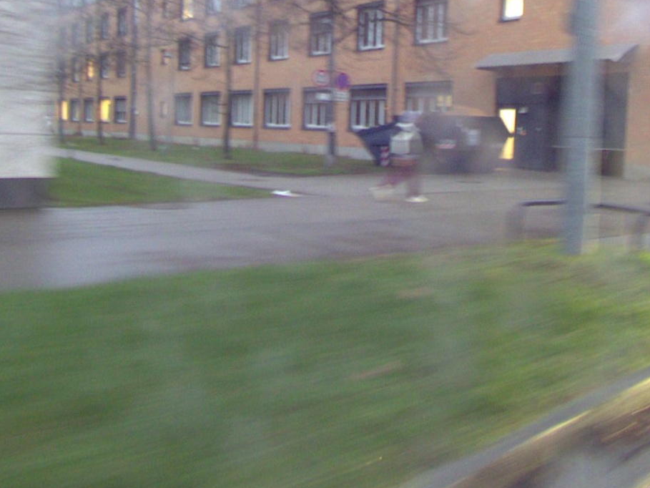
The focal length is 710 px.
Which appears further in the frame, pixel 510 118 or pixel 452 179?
pixel 510 118

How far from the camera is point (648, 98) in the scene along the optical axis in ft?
69.8

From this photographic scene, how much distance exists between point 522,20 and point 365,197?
1481cm

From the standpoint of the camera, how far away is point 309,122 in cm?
3571

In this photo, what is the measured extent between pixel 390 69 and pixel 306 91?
6.55 meters

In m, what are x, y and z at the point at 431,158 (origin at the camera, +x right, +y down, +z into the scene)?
(3.34, -2.58, 22.17)

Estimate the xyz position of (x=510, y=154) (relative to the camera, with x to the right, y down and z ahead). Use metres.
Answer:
(7.25, -3.36, 27.60)

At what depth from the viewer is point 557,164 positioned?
26.0 metres

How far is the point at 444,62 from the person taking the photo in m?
27.6

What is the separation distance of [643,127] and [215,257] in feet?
60.3

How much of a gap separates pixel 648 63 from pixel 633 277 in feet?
57.0

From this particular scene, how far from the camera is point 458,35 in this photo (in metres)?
27.0

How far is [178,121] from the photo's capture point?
47279 millimetres

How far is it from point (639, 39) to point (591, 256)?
16.6 m

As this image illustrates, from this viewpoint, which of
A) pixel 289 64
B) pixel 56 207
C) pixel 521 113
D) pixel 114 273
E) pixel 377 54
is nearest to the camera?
pixel 114 273

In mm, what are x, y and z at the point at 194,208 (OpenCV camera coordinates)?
(-1939, -514, 10547)

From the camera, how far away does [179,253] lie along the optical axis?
23.3 ft

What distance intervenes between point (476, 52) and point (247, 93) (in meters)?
17.6

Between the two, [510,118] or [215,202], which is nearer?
[215,202]

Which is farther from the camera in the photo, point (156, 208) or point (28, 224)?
point (156, 208)

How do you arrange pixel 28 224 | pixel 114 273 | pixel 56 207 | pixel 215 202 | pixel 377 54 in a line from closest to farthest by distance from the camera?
pixel 114 273 < pixel 28 224 < pixel 56 207 < pixel 215 202 < pixel 377 54

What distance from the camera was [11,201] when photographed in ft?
32.4

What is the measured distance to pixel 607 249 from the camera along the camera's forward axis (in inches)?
314
